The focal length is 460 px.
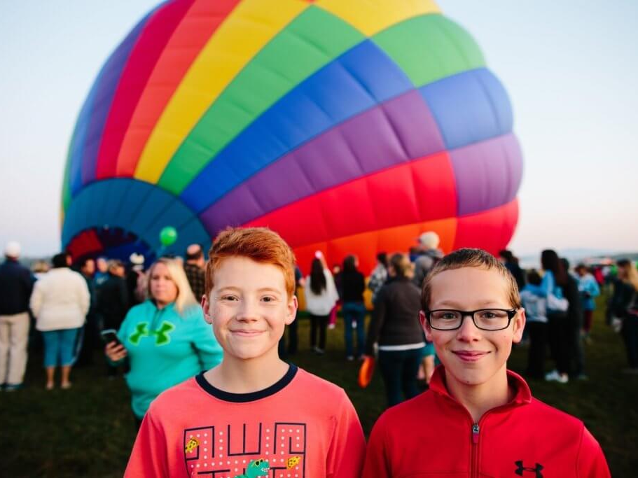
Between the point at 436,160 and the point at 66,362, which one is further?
the point at 436,160

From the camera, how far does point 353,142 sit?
227 inches

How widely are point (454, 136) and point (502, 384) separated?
18.9 feet

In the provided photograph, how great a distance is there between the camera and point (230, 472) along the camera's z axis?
118cm

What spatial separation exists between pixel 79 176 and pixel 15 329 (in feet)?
7.52

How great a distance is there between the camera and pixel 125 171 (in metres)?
5.76

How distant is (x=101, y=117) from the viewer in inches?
246

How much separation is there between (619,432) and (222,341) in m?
4.00

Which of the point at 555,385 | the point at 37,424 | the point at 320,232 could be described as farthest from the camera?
the point at 320,232

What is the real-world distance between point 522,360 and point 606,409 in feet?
6.43

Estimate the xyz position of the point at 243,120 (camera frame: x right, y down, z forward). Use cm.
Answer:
(-93, -146, 558)

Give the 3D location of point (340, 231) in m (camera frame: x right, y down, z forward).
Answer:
(0.29, -0.10, 6.05)

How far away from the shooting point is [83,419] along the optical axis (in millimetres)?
4065

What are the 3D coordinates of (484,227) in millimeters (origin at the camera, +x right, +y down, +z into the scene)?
(2774, -188, 7700)

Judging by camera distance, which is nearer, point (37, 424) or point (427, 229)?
point (37, 424)

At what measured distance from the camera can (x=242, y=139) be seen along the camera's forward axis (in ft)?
18.2

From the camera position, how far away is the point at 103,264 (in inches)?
274

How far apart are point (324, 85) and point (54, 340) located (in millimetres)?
4360

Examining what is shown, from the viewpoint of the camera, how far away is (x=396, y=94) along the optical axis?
602cm

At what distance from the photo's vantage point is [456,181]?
6.67m

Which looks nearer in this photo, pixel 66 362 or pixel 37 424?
pixel 37 424

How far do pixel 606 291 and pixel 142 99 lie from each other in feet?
66.1

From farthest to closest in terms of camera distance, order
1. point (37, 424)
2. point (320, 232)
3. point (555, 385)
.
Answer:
1. point (320, 232)
2. point (555, 385)
3. point (37, 424)
